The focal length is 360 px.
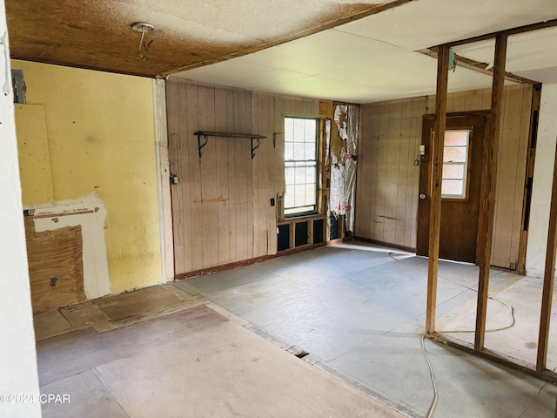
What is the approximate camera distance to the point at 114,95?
12.0ft

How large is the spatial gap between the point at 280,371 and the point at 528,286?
3231 millimetres

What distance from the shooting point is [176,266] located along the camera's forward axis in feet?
14.0

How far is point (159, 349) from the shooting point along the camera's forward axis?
274 centimetres

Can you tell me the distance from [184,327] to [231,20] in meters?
2.39

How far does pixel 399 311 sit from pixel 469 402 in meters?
1.30

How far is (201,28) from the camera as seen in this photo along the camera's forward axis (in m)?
2.42

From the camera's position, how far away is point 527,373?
7.98ft

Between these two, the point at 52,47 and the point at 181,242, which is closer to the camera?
the point at 52,47

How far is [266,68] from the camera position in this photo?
3.56m

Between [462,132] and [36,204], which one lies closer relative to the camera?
[36,204]

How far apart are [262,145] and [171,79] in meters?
1.48

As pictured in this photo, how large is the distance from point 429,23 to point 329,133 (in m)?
3.43

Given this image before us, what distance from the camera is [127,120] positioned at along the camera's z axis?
3775 millimetres

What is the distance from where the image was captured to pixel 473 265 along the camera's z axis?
487 cm

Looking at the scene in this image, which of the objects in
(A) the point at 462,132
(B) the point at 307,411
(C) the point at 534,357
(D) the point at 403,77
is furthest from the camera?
(A) the point at 462,132

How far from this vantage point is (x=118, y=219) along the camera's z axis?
3803 mm

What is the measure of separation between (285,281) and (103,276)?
1.97m

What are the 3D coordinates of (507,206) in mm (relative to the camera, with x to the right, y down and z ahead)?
(2919, -28, 4633)

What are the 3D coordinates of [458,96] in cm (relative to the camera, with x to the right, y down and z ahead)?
(243, -152, 491)

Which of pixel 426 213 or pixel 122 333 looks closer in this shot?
pixel 122 333

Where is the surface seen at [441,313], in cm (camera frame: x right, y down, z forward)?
(152, 97, 340)

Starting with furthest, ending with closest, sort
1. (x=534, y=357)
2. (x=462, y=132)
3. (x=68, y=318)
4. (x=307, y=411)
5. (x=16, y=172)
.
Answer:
(x=462, y=132), (x=68, y=318), (x=534, y=357), (x=307, y=411), (x=16, y=172)
